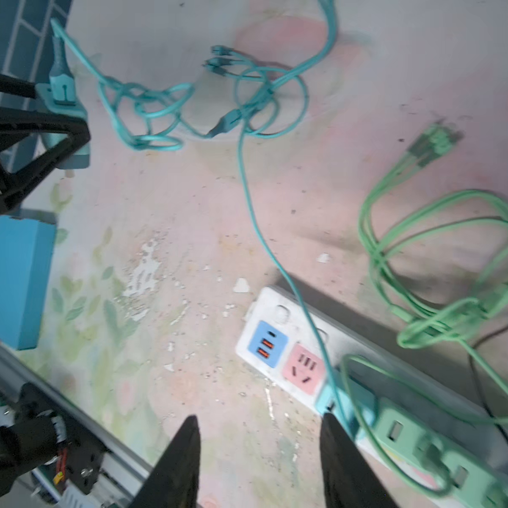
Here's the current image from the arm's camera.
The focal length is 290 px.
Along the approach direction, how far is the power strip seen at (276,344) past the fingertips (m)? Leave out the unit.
0.161
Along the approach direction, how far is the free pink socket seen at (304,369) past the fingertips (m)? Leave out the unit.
0.141
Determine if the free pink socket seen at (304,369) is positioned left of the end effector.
No
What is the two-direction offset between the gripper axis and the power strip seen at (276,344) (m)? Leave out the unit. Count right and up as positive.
0.023, -0.107
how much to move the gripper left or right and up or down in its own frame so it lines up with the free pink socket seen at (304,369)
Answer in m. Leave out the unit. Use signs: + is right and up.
0.049, -0.118
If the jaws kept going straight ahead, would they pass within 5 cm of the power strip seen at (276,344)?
No
